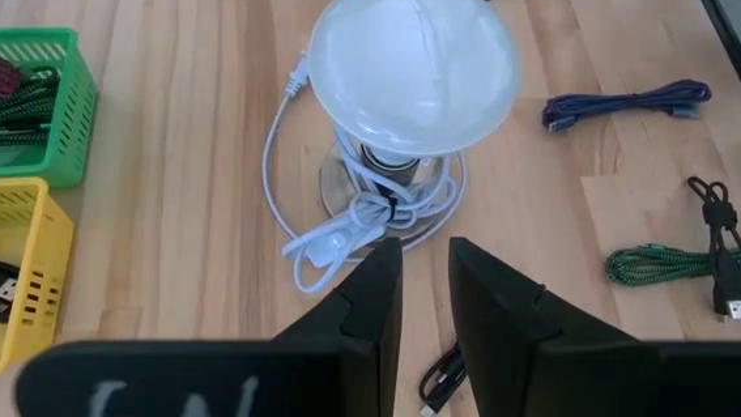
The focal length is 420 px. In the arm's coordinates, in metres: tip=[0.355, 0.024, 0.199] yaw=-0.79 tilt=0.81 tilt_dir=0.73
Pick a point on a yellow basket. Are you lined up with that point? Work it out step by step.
Yellow basket: pixel (7, 212)
Going straight down, the gripper lands at: (391, 343)
Gap right in the image ≈ -0.259 m
Gap up in the image ≈ 0.077 m
Image right, in the arm's axes = (cos(yaw), sin(yaw)) = (cos(-0.79), sin(-0.79)) = (0.704, -0.710)
Image up, in the arm's axes = (-sin(yaw), cos(yaw)) = (0.710, 0.704)
Move = gap right * image right + gap up * image up = -0.259 * (0.704, -0.710) + 0.077 * (0.710, 0.704) = (-0.128, 0.238) m
Target = tip + move = (0.355, 0.024) + (-0.128, 0.238) = (0.227, 0.262) m
Distance to move = sqrt((-0.128)^2 + 0.238^2) = 0.270 m
Lined up (within 0.02 m)? 0.270 >= 0.02, so no
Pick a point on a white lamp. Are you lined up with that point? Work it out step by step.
White lamp: pixel (413, 69)
Going straight down, the gripper lands at: (391, 343)
Gap right in the image ≈ 0.001 m
Gap up in the image ≈ 0.089 m
Image right, in the arm's axes = (cos(yaw), sin(yaw)) = (cos(-0.79), sin(-0.79)) = (0.704, -0.710)
Image up, in the arm's axes = (-sin(yaw), cos(yaw)) = (0.710, 0.704)
Move = gap right * image right + gap up * image up = 0.001 * (0.704, -0.710) + 0.089 * (0.710, 0.704) = (0.064, 0.062) m
Target = tip + move = (0.355, 0.024) + (0.064, 0.062) = (0.419, 0.086) m
Distance to move = sqrt(0.064^2 + 0.062^2) = 0.089 m
Lined up (within 0.02 m)? 0.089 >= 0.02, so no
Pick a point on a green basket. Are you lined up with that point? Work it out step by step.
Green basket: pixel (33, 46)
Going straight down, the gripper lands at: (391, 343)
Gap right in the image ≈ -0.264 m
Gap up in the image ≈ 0.194 m
Image right, in the arm's axes = (cos(yaw), sin(yaw)) = (cos(-0.79), sin(-0.79)) = (0.704, -0.710)
Image up, in the arm's axes = (-sin(yaw), cos(yaw)) = (0.710, 0.704)
Move = gap right * image right + gap up * image up = -0.264 * (0.704, -0.710) + 0.194 * (0.710, 0.704) = (-0.048, 0.324) m
Target = tip + move = (0.355, 0.024) + (-0.048, 0.324) = (0.307, 0.348) m
Distance to move = sqrt((-0.048)^2 + 0.324^2) = 0.328 m
Lined up (within 0.02 m)? 0.328 >= 0.02, so no
